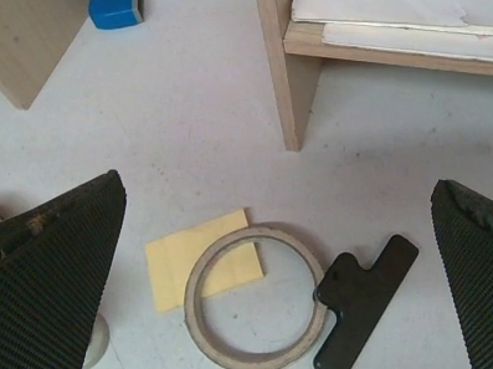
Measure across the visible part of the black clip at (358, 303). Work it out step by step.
True size ≈ 4.4 cm
Opposite edges: (321, 282), (381, 317)
Size in the image = sqrt((381 - 321)^2 + (317 - 282)^2) = 69 px
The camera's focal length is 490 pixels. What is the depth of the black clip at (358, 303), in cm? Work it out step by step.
Distance = focal length * true size / size in the image = 490 * 4.4 / 69 = 31.2 cm
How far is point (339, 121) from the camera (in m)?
0.399
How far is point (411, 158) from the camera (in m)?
0.373
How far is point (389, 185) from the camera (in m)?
0.363
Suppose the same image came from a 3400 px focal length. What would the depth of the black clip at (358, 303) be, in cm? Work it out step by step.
Distance = focal length * true size / size in the image = 3400 * 4.4 / 69 = 216.8 cm
